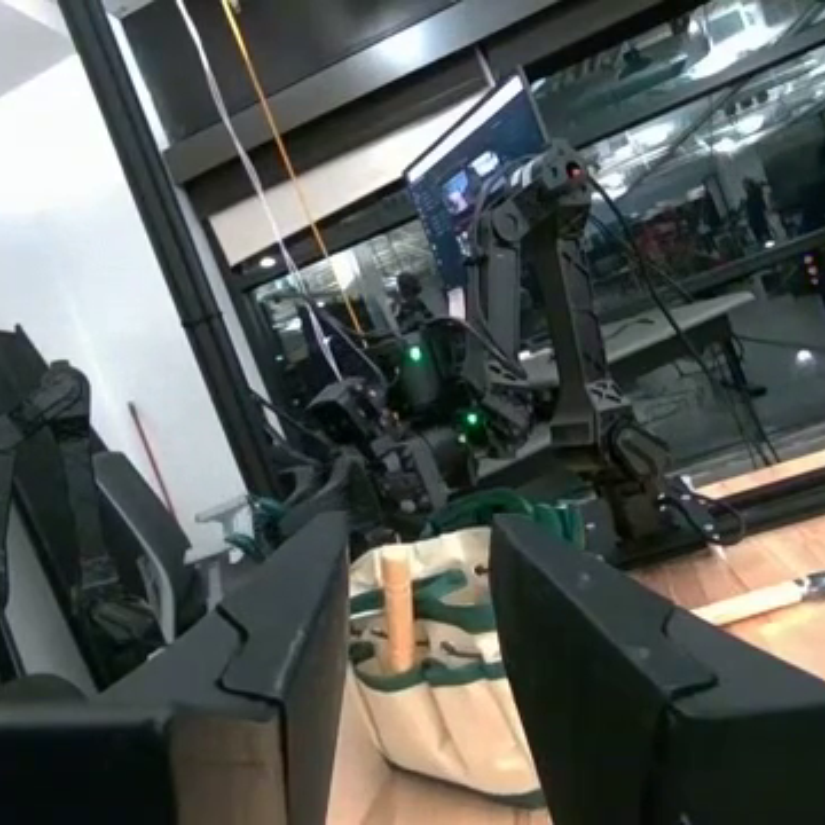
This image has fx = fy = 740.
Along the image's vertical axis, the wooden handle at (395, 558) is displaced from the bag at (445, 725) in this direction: up.
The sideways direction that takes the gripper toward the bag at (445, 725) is right.
